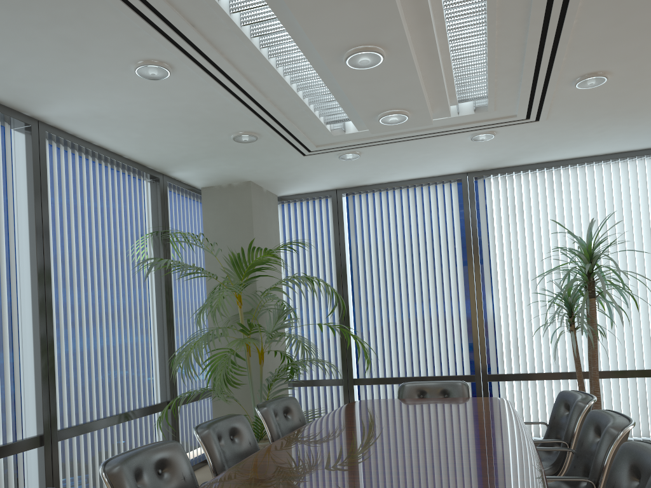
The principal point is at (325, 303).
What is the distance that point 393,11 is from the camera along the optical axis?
2.58 m

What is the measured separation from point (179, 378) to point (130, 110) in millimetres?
2917

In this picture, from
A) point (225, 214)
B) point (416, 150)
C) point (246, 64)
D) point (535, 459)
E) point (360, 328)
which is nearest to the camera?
point (535, 459)

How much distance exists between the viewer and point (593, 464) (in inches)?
109

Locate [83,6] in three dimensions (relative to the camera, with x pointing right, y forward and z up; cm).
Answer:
(-117, 271, 144)

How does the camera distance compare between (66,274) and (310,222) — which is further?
(310,222)

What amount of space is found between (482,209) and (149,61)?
4.14 metres

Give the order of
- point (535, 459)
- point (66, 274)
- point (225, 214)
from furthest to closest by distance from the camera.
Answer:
point (225, 214) > point (66, 274) > point (535, 459)

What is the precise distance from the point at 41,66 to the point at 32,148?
879 millimetres

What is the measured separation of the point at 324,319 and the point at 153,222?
7.64 ft

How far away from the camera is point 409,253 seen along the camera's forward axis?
6.53 m

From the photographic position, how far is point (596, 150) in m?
5.72

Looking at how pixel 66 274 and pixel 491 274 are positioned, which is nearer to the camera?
pixel 66 274

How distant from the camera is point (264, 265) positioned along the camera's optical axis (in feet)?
20.6

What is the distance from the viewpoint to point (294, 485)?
241cm

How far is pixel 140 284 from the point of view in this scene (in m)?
5.37

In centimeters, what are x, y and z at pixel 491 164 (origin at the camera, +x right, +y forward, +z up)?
(178, 601, 149)

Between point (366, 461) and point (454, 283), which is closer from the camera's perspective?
point (366, 461)

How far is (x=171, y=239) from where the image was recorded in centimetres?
598

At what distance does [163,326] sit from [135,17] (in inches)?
127

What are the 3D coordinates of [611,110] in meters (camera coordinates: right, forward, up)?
(2.33, 4.57, 1.58)

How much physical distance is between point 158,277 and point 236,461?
2538 mm

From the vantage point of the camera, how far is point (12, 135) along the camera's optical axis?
402 centimetres
